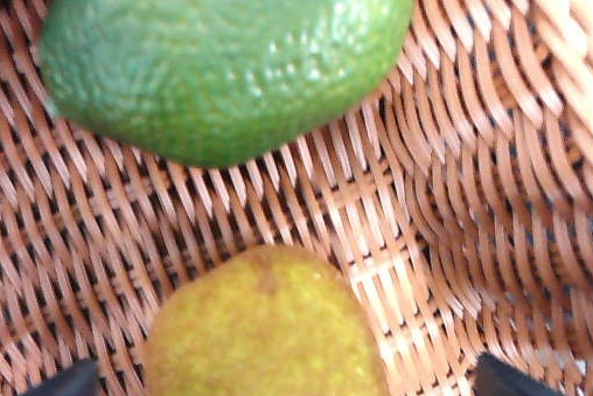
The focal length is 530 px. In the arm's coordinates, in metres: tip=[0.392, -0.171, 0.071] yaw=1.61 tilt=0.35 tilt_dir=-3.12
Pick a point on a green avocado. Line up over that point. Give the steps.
Green avocado: pixel (227, 49)
Spot straight below the gripper: (292, 370)
Offset right in the image ≈ -0.012 m
Offset up in the image ≈ 0.067 m
Image right, in the arm's axes = (cos(yaw), sin(yaw)) = (cos(1.61), sin(1.61)) = (-0.039, 0.999)
Image up, in the arm's axes = (-sin(yaw), cos(yaw)) = (-0.999, -0.039)
Move = offset right × image right + offset up × image up = -0.012 × (-0.039, 0.999) + 0.067 × (-0.999, -0.039) = (-0.066, -0.015) m
Goal = tip + move = (0.392, -0.171) + (-0.066, -0.015) = (0.326, -0.186) m
Distance to move = √((-0.066)² + (-0.015)²) = 0.068 m
Lined up already (within 0.02 m)? 0.068 ≥ 0.02, so no
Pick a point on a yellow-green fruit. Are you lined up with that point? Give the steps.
Yellow-green fruit: pixel (273, 388)
Spot straight below the gripper: (292, 370)
Offset right in the image ≈ -0.004 m
Offset up in the image ≈ -0.002 m
Image right, in the arm's axes = (cos(yaw), sin(yaw)) = (cos(1.61), sin(1.61)) = (-0.039, 0.999)
Image up, in the arm's axes = (-sin(yaw), cos(yaw)) = (-0.999, -0.039)
Move = offset right × image right + offset up × image up = -0.004 × (-0.039, 0.999) + (-0.002) × (-0.999, -0.039) = (0.002, -0.004) m
Goal = tip + move = (0.392, -0.171) + (0.002, -0.004) = (0.394, -0.175) m
Distance to move = √(0.002² + (-0.004)²) = 0.004 m
Lined up (within 0.02 m)? 0.004 < 0.02, so yes
